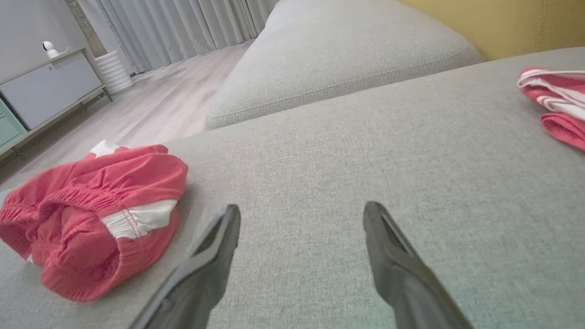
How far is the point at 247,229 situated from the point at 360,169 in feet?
0.327

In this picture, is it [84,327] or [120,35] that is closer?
[84,327]

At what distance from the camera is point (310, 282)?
17.3cm

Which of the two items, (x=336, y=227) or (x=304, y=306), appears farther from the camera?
(x=336, y=227)

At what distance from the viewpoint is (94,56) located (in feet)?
10.043

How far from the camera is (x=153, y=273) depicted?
212 millimetres

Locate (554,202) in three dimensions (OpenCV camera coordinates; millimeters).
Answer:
(152, 22, 171)

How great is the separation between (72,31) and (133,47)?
0.739 m

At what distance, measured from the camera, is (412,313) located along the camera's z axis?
2.63 inches

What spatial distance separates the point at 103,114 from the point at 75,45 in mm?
1035

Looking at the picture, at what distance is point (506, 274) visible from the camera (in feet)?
0.481

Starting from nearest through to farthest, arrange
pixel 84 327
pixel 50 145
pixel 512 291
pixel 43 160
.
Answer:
1. pixel 512 291
2. pixel 84 327
3. pixel 43 160
4. pixel 50 145

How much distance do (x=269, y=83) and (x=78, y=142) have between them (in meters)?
2.004

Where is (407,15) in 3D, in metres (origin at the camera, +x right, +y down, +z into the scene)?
(0.276, -0.355, 0.757)

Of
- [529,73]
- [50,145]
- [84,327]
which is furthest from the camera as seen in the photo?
[50,145]

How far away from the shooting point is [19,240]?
0.847ft

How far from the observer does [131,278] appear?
0.214 metres

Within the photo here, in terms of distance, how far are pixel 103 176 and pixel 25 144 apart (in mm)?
2891

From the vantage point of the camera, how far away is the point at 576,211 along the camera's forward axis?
16.2cm

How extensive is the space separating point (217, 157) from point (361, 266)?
0.697ft

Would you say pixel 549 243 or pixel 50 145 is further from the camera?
pixel 50 145

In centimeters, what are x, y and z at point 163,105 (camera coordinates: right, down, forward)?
(-90.7, -41.0, 222.6)

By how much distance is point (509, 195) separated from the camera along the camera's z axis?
184 millimetres
